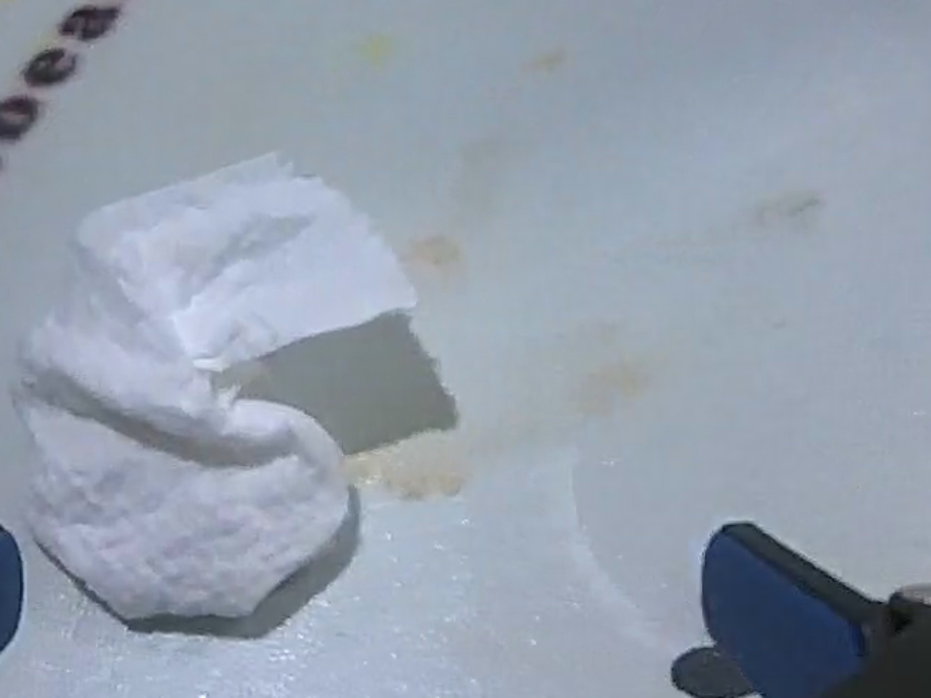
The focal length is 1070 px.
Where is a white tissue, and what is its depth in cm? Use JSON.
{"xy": [176, 494], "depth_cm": 23.1}
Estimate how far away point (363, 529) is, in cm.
24.4
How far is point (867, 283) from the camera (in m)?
0.28
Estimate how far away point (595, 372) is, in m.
0.27
